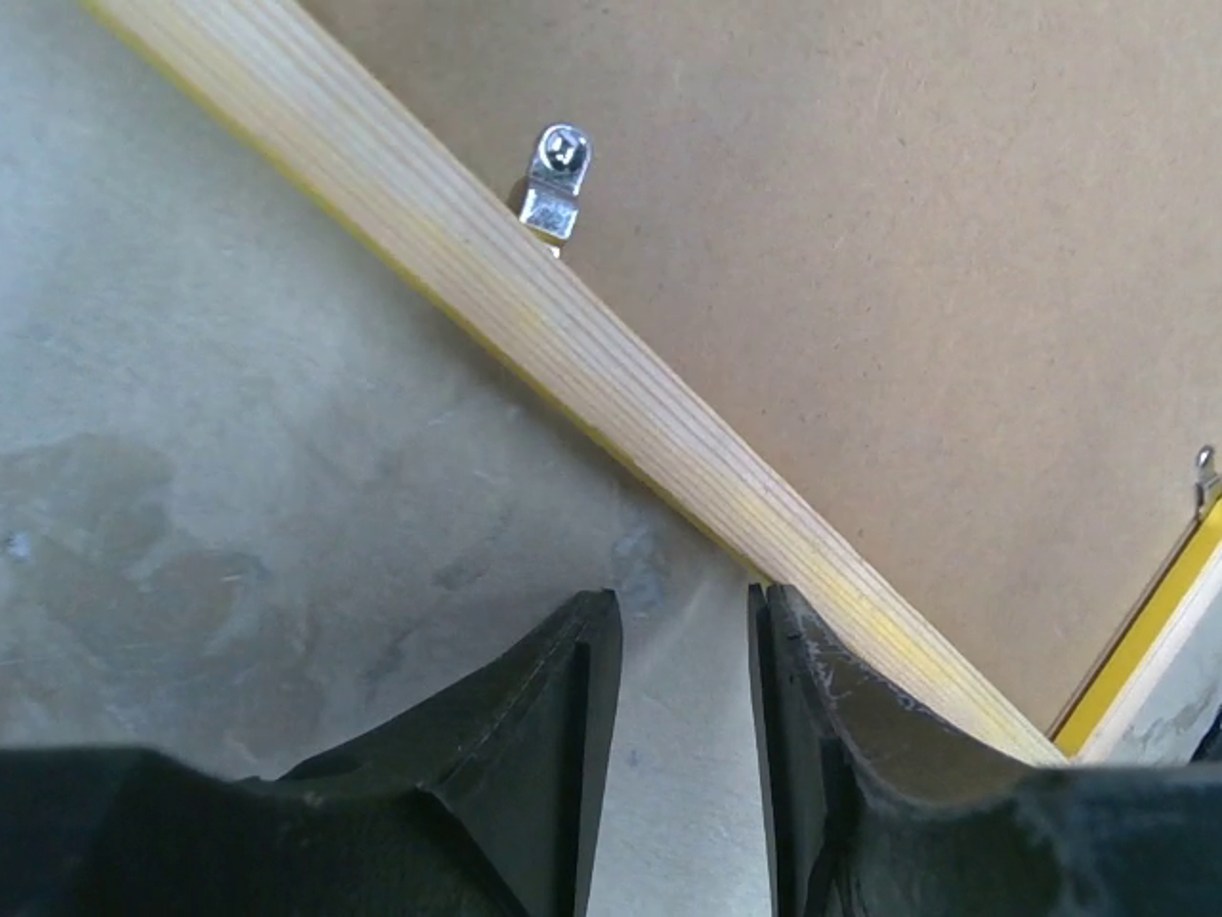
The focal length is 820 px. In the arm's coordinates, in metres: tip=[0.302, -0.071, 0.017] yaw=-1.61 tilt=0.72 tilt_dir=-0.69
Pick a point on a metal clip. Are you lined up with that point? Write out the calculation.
Metal clip: at (558, 170)
Where the gripper would land if lowered straight down: (664, 584)
Gap right in the picture ≈ -0.017 m
Gap up in the picture ≈ 0.073 m
Picture right, in the arm's axes = (cos(yaw), sin(yaw)) = (cos(-1.61), sin(-1.61)) = (-0.039, -0.999)
Picture up, in the arm's axes = (-sin(yaw), cos(yaw)) = (0.999, -0.039)
Move = gap right × picture right + gap up × picture up = -0.017 × (-0.039, -0.999) + 0.073 × (0.999, -0.039) = (0.074, 0.014) m
New position = tip + move = (0.302, -0.071) + (0.074, 0.014) = (0.376, -0.057) m
Length of the move = √(0.074² + 0.014²) = 0.075 m
Lined up (within 0.02 m)? 0.075 ≥ 0.02, so no
